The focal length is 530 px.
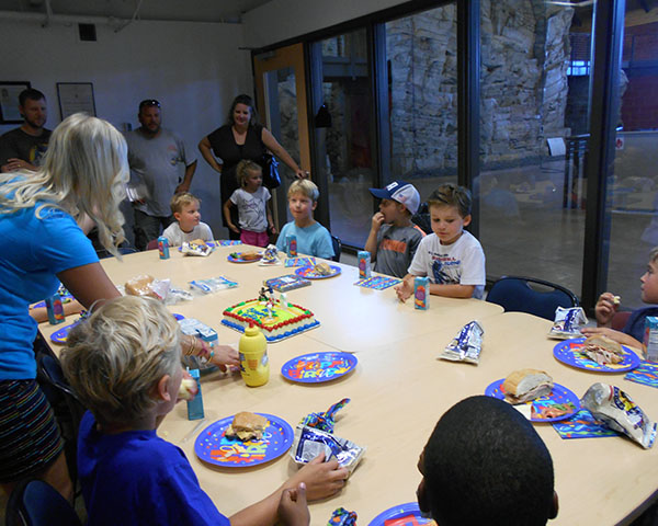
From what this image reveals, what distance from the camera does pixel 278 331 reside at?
2.07 meters

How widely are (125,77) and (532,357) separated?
594cm

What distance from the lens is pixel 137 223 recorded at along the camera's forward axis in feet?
18.0

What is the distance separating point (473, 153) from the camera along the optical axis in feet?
14.3

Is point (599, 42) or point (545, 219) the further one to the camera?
point (545, 219)

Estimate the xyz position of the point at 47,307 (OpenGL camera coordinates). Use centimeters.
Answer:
(-125, -20, -233)

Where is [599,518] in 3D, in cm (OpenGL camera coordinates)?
(53, -50, -103)

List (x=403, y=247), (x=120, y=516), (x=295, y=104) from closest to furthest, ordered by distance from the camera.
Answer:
1. (x=120, y=516)
2. (x=403, y=247)
3. (x=295, y=104)

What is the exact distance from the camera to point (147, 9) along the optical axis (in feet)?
20.2

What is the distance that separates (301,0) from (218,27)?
1.46 metres

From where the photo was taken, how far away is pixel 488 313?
2191 millimetres

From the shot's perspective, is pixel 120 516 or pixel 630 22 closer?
pixel 120 516

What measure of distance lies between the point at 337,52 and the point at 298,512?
17.8 ft

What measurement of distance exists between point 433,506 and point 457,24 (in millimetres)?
4179

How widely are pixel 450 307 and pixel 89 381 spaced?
1.64 meters

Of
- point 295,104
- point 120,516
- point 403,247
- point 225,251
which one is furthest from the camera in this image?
point 295,104

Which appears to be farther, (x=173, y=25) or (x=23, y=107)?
(x=173, y=25)

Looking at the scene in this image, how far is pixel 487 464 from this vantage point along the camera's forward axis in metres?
0.69

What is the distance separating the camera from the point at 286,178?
6.95 metres

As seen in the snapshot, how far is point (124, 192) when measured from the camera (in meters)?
1.76

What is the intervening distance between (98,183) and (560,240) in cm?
404

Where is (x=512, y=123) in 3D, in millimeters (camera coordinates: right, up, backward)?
(1564, 1190, -4473)

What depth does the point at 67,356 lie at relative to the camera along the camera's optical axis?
1013 millimetres
